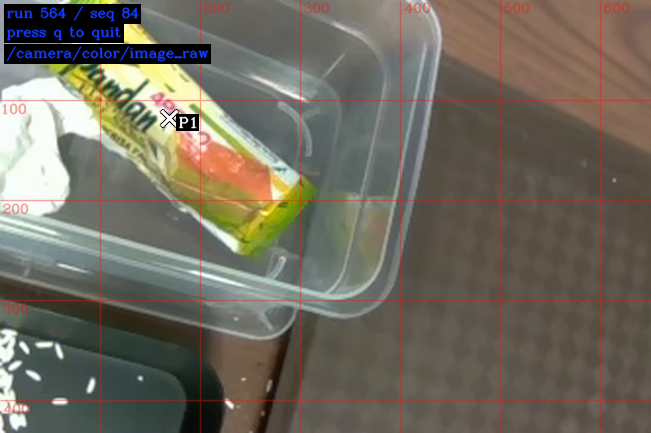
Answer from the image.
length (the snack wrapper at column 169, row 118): 13.6 centimeters
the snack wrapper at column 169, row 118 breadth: 4.5 centimeters
